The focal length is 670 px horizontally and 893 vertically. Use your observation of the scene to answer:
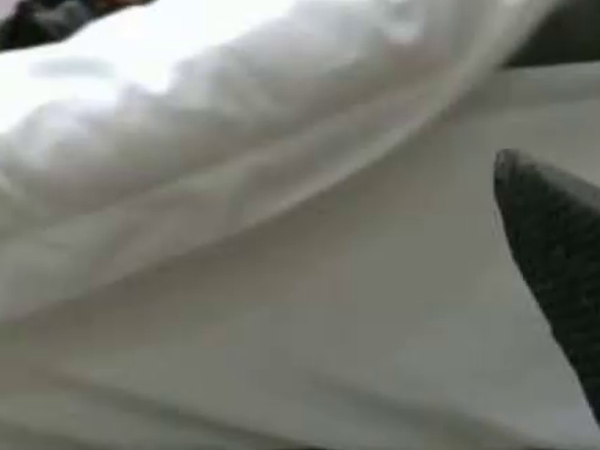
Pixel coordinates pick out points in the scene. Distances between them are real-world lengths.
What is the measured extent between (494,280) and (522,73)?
11.1cm

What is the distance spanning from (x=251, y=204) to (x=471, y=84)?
15.8 centimetres

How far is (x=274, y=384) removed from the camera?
1.533 feet

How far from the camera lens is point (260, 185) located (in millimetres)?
438

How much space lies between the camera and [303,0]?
0.449 m

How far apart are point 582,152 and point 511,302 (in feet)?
0.309

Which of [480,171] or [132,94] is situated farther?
[480,171]

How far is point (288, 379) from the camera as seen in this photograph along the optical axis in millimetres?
469

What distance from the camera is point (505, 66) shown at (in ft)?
1.695

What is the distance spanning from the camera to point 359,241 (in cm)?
47.0

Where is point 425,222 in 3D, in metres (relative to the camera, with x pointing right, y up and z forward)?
(0.082, 0.002, 0.482)

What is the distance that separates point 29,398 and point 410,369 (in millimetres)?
260

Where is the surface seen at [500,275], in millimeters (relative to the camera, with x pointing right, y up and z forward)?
(132, -25, 495)

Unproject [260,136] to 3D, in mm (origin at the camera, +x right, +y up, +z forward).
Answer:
(-26, 42, 432)

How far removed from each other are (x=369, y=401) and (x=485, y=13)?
209mm

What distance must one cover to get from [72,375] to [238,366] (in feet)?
0.370

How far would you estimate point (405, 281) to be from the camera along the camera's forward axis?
0.481 m

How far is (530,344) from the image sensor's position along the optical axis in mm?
499

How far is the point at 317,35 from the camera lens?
440mm
